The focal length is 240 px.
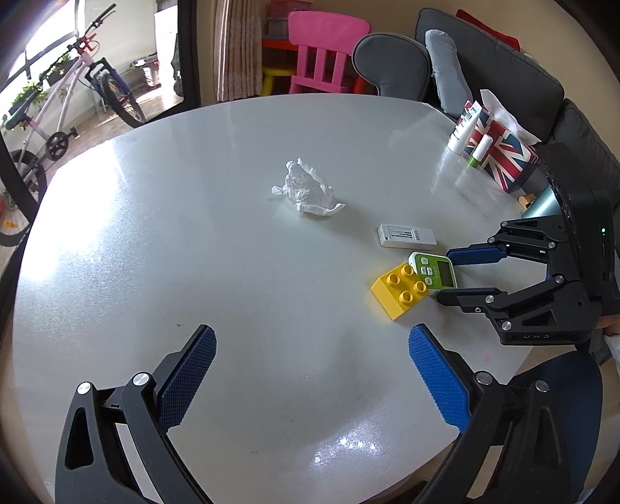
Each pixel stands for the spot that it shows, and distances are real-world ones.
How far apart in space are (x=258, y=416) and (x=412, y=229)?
199mm

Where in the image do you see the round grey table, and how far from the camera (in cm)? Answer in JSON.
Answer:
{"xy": [155, 252], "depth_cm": 17.2}

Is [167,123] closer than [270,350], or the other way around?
[270,350]

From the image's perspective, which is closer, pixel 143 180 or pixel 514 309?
pixel 514 309

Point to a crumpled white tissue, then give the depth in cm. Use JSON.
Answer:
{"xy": [308, 192], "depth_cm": 19.2}

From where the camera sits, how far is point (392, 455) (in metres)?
0.118

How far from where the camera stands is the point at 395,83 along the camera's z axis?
20.01 inches

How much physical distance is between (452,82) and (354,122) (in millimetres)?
403

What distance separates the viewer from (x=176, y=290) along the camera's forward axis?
0.159m

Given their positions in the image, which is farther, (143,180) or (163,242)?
(143,180)

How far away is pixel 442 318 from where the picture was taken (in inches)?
6.94

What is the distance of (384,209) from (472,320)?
0.455 feet

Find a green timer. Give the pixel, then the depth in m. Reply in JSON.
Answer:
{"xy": [434, 270], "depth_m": 0.190}

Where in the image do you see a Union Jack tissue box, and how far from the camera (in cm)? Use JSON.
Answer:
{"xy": [500, 155], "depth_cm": 29.1}

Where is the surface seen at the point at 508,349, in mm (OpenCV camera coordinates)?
(194, 85, 166)

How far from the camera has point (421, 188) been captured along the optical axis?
0.855 ft

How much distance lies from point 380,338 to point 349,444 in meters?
0.080

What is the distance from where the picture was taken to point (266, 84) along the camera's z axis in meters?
1.026

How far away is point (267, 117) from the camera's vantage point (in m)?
0.305

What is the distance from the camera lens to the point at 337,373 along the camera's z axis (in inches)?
5.77

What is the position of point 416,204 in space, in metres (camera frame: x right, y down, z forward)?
(0.115, -0.066, 0.243)
